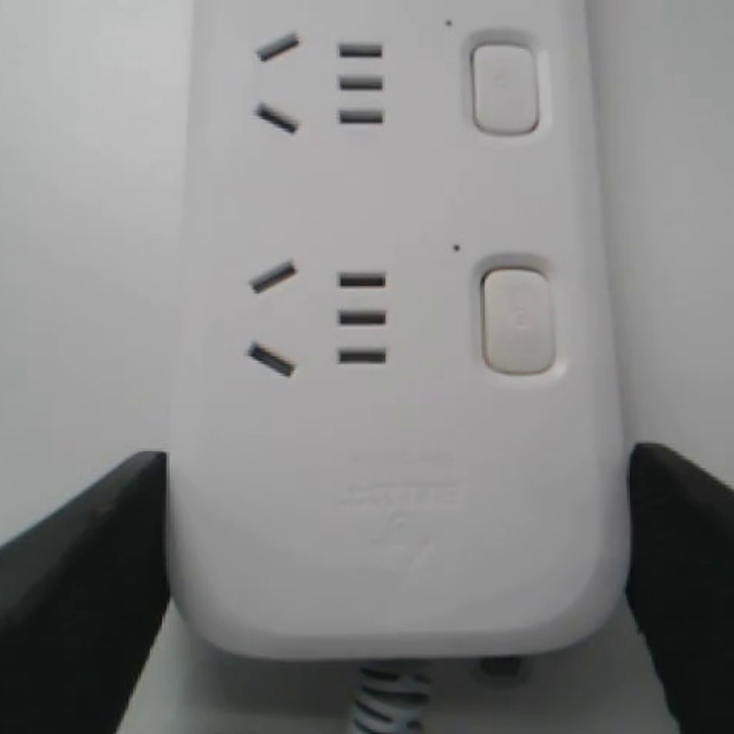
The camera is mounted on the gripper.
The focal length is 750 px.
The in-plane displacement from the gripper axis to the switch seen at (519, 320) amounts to 1.8 cm to the right and 3.4 cm up.
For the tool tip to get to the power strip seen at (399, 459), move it 0.1 cm to the left, 1.7 cm up and 0.6 cm back.
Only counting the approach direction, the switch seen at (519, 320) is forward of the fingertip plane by 0.7 cm.
